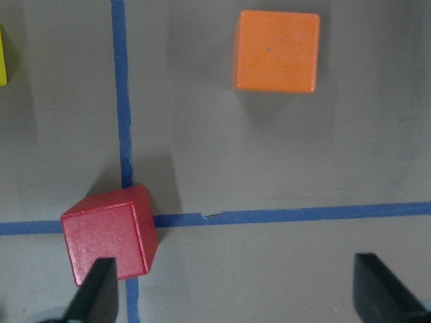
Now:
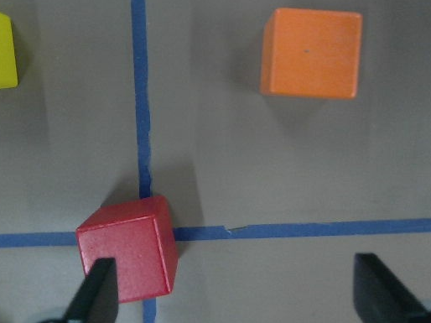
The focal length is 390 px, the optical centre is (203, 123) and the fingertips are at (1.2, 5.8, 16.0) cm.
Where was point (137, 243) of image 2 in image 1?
[116, 227]
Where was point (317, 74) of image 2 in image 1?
[279, 70]
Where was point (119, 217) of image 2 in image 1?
[100, 204]
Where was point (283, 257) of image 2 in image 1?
[256, 242]
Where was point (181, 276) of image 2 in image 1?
[161, 260]
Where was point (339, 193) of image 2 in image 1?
[306, 181]
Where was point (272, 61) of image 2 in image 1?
[238, 59]
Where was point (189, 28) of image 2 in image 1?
[166, 28]
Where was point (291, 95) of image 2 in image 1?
[256, 90]
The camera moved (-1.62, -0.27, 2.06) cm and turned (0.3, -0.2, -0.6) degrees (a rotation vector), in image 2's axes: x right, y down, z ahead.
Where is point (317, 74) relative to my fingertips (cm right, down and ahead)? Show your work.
Same point in image 1: (279, 70)
Lens distortion: small
Corrected for the turn = (279, 70) rotated by (-0.3, 0.2, 0.6) degrees = (281, 73)
Shift in x = 281 - 317 = -36 px
Pixels from centre = 281 - 203 = 78 px
Depth = (focal length * move right - pixels from centre * move ahead) / shift = (390 * (-1.62) - 78 * 2.06) / (-36) = (-631.8 - 160.68) / (-36) = -792.48 / (-36) = 22.0 cm
Right of the camera = (x - centre x) * depth / focal length = (317 - 203) * 22.0 / 390 = 6.4 cm
Down from the camera = (y - centre y) * depth / focal length = (74 - 123) * 22.0 / 390 = -2.8 cm
From the fingertips = (right, down, depth) - fingertips = (6.4, -2.8, 22.0) - (1.2, 5.8, 16.0) = (5.2, -8.6, 6.0) cm
Between the fingers? no
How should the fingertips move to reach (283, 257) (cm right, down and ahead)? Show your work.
Same point in image 1: (256, 242)
Lens distortion: small
Corrected for the turn = (256, 242) rotated by (-0.3, 0.2, 0.6) degrees = (256, 245)
Shift in x = 256 - 283 = -27 px
Pixels from centre = 256 - 203 = 53 px
Depth = (focal length * move right - pixels from centre * move ahead) / shift = (390 * (-1.62) - 53 * 2.06) / (-27) = (-631.8 - 109.18) / (-27) = -740.98 / (-27) = 27.4 cm
Right of the camera = (x - centre x) * depth / focal length = (283 - 203) * 27.4 / 390 = 5.6 cm
Down from the camera = (y - centre y) * depth / focal length = (257 - 123) * 27.4 / 390 = 9.4 cm
From the fingertips = (right, down, depth) - fingertips = (5.6, 9.4, 27.4) - (1.2, 5.8, 16.0) = (4.4, 3.6, 11.4) cm
Between the fingers? no
